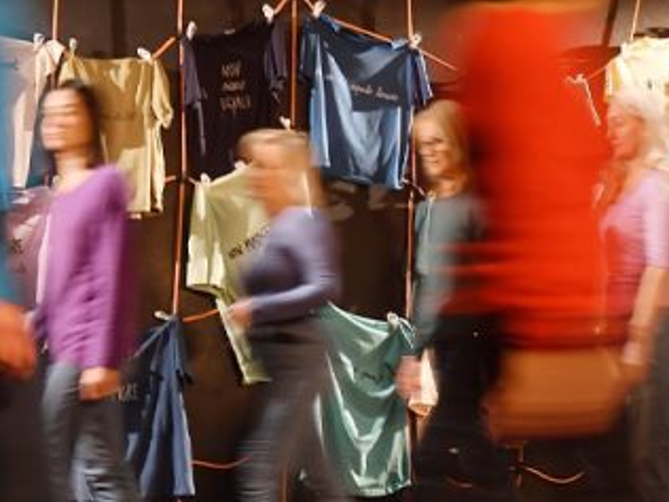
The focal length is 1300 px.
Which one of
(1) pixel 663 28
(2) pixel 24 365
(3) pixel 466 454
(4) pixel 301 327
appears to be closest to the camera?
(2) pixel 24 365

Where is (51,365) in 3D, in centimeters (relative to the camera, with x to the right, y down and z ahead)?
(-72, 29, 329)

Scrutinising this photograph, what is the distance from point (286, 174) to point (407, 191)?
1756mm

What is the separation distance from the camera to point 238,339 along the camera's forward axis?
5.25 m

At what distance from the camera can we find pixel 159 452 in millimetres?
4934

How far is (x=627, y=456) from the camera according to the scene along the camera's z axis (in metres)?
2.00

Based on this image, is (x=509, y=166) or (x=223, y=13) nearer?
(x=509, y=166)

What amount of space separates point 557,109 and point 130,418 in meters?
3.38

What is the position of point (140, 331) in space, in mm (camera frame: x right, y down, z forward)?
(-772, 321, 5138)

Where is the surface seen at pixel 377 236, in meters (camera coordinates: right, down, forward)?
(0.19, -0.06, 5.59)

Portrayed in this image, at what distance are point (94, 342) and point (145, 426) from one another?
5.92 ft

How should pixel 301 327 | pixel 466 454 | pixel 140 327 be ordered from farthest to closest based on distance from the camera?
pixel 140 327 → pixel 301 327 → pixel 466 454

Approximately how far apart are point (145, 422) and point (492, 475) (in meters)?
2.87

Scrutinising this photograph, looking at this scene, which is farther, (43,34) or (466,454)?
(43,34)

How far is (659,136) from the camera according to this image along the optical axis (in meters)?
3.94

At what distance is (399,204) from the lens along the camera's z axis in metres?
5.64

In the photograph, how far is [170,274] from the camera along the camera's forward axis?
5.31 meters

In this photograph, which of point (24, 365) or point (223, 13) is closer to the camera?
point (24, 365)

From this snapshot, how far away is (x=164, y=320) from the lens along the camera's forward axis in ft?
17.0

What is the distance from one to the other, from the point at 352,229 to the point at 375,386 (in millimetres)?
726

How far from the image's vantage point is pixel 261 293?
12.6 feet

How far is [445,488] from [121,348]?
121cm

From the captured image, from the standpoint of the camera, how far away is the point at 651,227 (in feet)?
12.7
